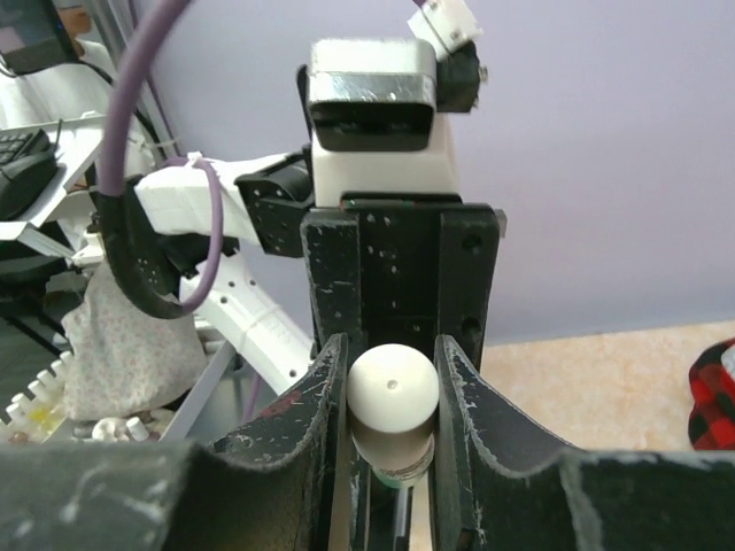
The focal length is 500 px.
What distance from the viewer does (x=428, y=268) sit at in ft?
0.658

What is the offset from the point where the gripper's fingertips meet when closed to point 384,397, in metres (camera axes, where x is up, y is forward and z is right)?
(-0.007, -0.031, -0.006)

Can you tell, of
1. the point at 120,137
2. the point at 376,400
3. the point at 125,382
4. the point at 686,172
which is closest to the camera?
the point at 376,400

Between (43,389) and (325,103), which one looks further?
(43,389)

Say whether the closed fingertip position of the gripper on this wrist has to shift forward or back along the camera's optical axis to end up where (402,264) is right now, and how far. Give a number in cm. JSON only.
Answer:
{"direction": "forward", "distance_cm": 5.2}

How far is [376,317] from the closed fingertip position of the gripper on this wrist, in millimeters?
65

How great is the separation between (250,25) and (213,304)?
34.6cm

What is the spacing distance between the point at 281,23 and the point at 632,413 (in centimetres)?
62.4

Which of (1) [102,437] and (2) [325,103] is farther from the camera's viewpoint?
(1) [102,437]

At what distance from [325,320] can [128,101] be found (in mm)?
95

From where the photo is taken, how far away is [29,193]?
580 mm

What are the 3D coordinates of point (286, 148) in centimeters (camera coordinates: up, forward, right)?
(16.9, 67.7, -10.6)

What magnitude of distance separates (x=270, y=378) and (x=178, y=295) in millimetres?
123

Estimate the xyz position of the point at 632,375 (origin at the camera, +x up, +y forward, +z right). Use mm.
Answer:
(-130, 608, 341)

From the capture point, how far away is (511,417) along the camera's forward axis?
8.6cm

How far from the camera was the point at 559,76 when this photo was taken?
1.914 feet

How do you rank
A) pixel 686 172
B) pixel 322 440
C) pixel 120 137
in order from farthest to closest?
1. pixel 686 172
2. pixel 120 137
3. pixel 322 440

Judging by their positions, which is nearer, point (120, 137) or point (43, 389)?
point (120, 137)

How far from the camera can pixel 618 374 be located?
2.024 feet

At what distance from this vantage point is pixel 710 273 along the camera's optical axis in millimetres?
681

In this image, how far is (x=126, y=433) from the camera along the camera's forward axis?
65.9 cm

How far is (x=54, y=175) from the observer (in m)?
0.606

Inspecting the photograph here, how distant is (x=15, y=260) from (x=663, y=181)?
2329mm

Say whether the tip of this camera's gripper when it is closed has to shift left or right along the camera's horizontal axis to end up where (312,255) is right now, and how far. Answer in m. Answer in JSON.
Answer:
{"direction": "left", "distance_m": 0.029}

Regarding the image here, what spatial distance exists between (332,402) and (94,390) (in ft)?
2.266

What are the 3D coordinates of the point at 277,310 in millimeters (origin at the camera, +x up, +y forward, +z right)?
(-36, 522, -91)

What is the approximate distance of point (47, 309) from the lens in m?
2.208
